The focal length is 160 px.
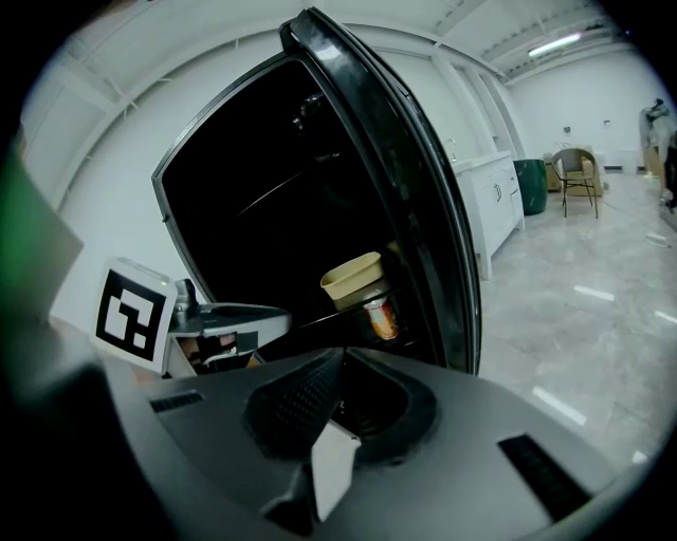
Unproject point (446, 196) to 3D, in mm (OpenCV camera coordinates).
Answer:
(94, -67, 122)

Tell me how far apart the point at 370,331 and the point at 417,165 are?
381 mm

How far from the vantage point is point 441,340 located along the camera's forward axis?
201 mm

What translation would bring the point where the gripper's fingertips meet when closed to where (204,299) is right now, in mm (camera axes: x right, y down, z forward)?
(-255, 4, 137)

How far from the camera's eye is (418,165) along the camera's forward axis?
0.119 m

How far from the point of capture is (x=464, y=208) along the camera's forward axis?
1.219 feet

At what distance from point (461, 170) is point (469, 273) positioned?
99.1 cm

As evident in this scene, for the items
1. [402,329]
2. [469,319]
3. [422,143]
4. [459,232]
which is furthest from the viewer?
[402,329]

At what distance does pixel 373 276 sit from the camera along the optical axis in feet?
1.237

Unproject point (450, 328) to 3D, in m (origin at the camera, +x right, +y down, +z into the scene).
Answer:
(0.142, 0.078, 0.182)

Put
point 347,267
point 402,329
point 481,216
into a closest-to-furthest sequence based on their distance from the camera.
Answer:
point 402,329 < point 347,267 < point 481,216

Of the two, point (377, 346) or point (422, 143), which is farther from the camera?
point (377, 346)

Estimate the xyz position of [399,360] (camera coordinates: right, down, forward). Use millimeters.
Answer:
(31, 50, 78)

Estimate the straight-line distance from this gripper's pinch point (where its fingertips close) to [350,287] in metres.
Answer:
0.276

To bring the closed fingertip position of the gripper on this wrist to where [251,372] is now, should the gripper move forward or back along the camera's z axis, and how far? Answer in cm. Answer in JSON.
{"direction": "back", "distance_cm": 4.7}

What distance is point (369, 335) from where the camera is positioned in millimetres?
402

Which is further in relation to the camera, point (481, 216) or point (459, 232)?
point (481, 216)

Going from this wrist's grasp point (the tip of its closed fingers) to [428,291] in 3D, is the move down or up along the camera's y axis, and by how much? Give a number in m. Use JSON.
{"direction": "up", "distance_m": 0.026}

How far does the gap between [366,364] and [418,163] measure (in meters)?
0.160

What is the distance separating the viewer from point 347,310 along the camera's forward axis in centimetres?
35.2

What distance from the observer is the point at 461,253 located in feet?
0.451

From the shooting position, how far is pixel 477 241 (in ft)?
2.844

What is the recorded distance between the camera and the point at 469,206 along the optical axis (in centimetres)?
80.5

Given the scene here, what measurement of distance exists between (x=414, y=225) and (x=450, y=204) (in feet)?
0.132

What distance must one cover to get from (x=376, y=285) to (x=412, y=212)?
0.804ft

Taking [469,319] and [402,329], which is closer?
[469,319]

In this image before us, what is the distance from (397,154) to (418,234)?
80mm
